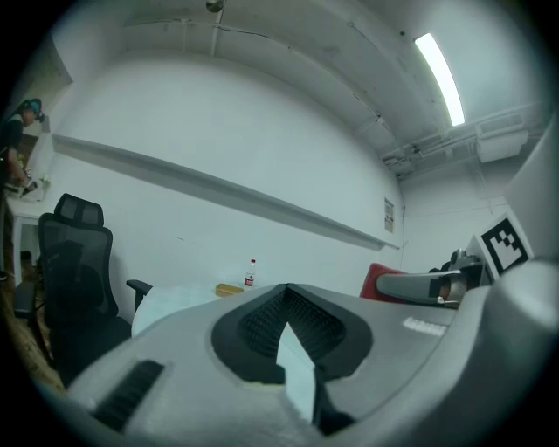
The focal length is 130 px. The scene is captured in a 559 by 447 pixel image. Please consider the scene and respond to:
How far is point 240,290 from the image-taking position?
76.7cm

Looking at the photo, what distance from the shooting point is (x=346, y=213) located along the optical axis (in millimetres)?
1422

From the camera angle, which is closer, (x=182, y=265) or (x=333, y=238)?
(x=182, y=265)

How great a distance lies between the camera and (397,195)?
2314mm

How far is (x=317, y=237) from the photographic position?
4.610ft

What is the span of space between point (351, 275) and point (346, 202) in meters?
0.99

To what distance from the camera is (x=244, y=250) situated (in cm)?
106.4

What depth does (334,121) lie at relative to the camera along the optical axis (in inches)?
61.56

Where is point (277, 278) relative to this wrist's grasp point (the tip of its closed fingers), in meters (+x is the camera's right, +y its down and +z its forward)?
(-0.047, 0.472, 1.049)

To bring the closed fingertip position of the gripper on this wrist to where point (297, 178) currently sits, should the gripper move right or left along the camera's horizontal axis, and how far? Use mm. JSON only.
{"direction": "right", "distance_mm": 138}

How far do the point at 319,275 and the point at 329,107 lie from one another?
2.30 meters

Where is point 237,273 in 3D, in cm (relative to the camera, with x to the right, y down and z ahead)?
(-36.7, 42.7, 101.8)

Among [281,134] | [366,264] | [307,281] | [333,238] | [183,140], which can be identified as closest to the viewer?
[183,140]

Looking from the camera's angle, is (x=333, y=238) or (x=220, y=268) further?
(x=333, y=238)

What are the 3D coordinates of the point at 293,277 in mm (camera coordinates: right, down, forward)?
(121, 541, 1234)

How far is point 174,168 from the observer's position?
0.82m

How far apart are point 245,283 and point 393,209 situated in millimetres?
2805

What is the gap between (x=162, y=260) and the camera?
780mm

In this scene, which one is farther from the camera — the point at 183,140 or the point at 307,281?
the point at 307,281

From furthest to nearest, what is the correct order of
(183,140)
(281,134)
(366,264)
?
(366,264) → (281,134) → (183,140)

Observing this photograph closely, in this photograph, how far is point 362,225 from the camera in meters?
1.55

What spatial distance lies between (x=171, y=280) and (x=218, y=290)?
496 mm

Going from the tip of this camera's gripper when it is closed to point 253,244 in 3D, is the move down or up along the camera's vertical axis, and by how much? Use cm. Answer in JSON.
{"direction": "down", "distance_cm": 14.2}

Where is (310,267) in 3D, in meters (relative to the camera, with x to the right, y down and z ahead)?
(0.304, 0.479, 1.329)

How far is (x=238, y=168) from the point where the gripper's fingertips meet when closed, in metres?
1.02

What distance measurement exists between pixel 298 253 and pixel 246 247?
0.51 m

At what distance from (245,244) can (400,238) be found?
2977 mm
